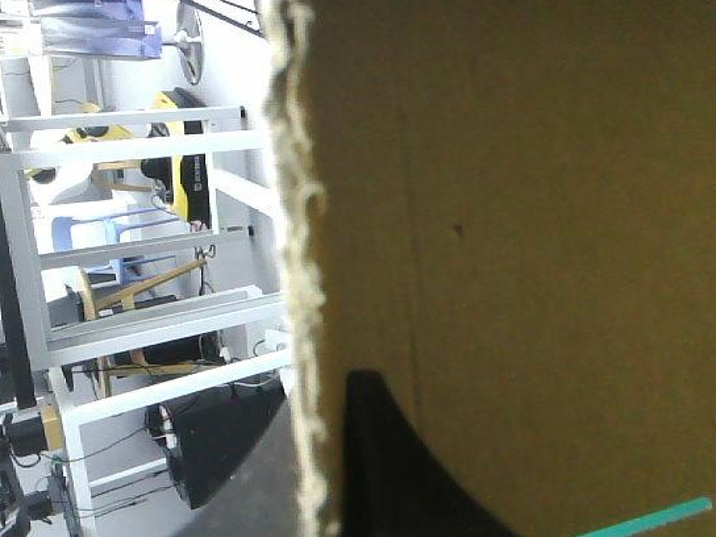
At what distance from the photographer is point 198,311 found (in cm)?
222.8

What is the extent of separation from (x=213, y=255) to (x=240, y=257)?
1.379 ft

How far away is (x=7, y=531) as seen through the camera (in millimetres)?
1858

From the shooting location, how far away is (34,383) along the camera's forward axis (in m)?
1.84

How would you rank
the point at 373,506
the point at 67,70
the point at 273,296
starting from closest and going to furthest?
the point at 373,506 → the point at 273,296 → the point at 67,70

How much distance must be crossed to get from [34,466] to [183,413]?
458 millimetres

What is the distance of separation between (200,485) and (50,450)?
530mm

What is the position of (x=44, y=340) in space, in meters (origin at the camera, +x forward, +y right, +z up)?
(1.772, -0.856, -0.195)

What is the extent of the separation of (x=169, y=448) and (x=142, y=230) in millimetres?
2102

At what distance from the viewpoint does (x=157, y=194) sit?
3.87 metres

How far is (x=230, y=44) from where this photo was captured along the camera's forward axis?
298.3 centimetres

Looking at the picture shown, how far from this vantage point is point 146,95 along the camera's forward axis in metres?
4.14

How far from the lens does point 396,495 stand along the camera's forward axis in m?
0.08

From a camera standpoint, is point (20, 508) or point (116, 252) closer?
point (20, 508)

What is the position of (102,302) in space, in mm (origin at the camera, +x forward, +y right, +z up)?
(3396, -1341, -175)

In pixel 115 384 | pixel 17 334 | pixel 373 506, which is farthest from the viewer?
pixel 115 384

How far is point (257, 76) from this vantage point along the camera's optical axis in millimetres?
2787

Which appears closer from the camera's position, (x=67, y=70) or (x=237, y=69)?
(x=237, y=69)

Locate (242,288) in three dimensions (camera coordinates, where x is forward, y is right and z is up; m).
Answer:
(3.073, -0.546, -0.097)

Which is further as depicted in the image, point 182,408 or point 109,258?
point 109,258

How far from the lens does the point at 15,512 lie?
187.5 centimetres

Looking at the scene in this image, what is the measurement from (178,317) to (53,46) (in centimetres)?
100.3

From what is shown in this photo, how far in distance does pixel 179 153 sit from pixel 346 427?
197.4 centimetres
